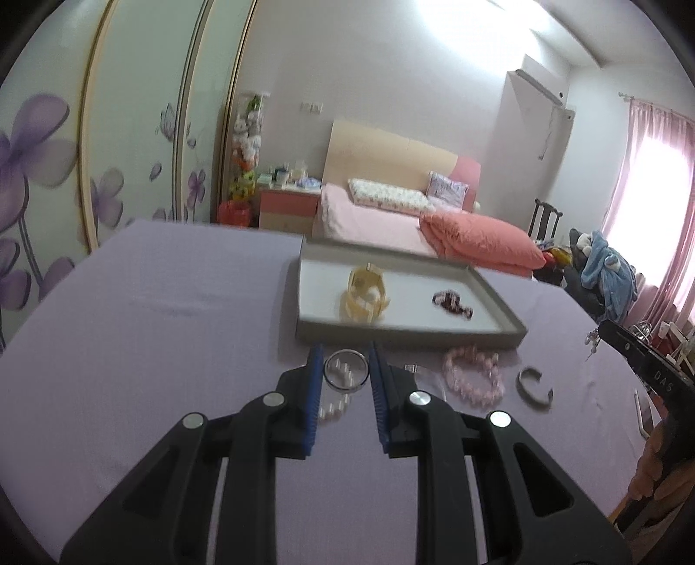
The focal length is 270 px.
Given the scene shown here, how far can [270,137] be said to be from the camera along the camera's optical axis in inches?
74.96

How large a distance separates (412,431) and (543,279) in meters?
2.74

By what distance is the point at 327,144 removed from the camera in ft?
6.59

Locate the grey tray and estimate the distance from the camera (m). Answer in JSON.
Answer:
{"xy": [408, 337], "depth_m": 0.283}

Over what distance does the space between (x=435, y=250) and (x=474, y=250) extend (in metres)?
0.26

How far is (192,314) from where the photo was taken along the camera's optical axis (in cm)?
26.6

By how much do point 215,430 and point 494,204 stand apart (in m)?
3.07

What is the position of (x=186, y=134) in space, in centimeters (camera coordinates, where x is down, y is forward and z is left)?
(-84.2, 113.8, 90.4)

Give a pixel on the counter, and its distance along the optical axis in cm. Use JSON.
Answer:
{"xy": [151, 348], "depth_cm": 21.0}

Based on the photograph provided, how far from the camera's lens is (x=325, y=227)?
1529 mm

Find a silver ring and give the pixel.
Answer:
(345, 377)

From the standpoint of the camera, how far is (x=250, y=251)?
41.1 centimetres

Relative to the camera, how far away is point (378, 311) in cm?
32.8

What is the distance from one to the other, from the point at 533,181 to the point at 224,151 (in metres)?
3.22

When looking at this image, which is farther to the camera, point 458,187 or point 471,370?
point 458,187

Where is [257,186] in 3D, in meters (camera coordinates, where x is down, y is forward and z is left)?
(-0.730, 1.840, 0.669)

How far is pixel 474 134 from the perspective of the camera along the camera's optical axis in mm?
2066

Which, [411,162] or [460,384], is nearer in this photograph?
[460,384]

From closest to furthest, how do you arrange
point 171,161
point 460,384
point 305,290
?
point 460,384, point 305,290, point 171,161

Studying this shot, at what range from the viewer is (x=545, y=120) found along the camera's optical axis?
197.3 cm
